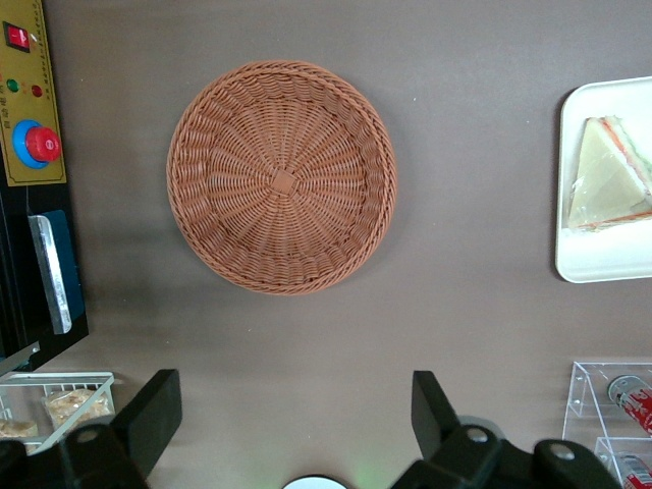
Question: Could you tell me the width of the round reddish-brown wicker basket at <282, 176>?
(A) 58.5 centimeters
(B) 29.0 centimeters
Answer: (B) 29.0 centimeters

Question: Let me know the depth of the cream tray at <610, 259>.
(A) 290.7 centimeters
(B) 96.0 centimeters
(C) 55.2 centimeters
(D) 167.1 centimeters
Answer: (C) 55.2 centimeters

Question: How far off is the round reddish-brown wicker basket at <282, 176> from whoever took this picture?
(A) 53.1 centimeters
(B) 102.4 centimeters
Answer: (A) 53.1 centimeters

